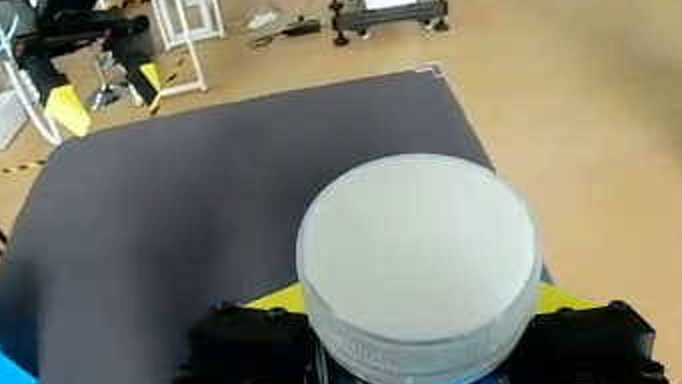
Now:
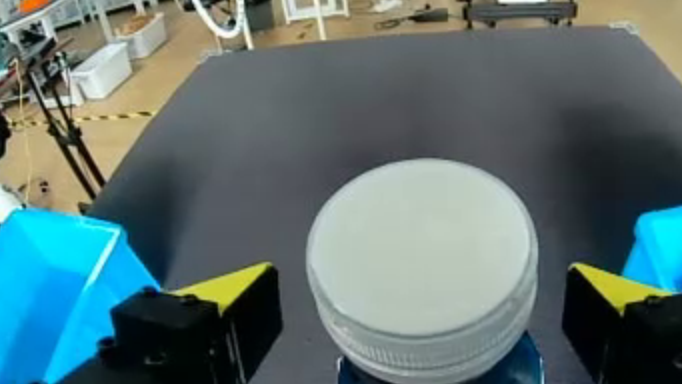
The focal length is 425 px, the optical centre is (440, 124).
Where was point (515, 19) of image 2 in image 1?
[385, 23]
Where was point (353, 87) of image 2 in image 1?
[161, 176]
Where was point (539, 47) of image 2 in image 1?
[332, 108]
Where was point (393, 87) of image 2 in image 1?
[192, 174]
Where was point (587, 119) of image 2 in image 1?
hidden
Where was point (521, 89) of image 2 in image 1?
[301, 166]
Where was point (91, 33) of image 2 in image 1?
out of view
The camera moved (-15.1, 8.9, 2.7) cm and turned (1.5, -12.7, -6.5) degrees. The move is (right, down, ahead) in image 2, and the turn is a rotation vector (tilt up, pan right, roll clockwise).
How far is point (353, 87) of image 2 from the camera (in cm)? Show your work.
Match in image 1: (161, 176)
Lens distortion: too large to triangulate
Depth ≈ 49.5 cm
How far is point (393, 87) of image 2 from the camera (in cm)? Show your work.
Match in image 1: (192, 174)
Lens distortion: too large to triangulate
Depth ≈ 49.1 cm
